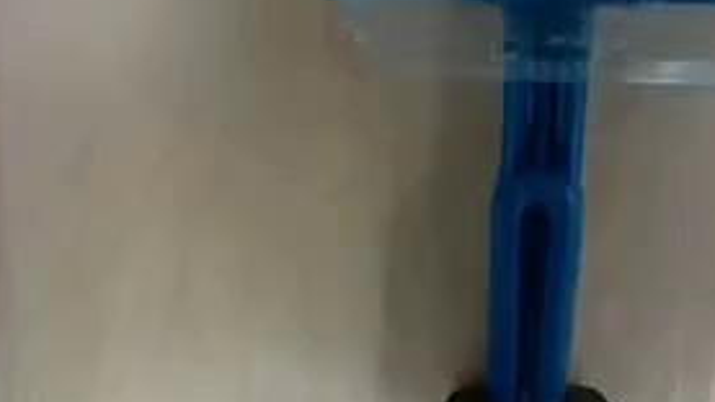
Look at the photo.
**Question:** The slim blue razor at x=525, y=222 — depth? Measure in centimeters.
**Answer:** 9.1 cm

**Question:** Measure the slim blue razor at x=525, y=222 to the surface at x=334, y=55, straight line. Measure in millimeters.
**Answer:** 28 mm

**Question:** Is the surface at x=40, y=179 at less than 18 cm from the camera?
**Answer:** yes

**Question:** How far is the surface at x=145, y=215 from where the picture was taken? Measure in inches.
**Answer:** 4.0 in

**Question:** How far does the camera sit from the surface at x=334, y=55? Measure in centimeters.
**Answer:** 9.6 cm

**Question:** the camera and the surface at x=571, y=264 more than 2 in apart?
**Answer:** yes

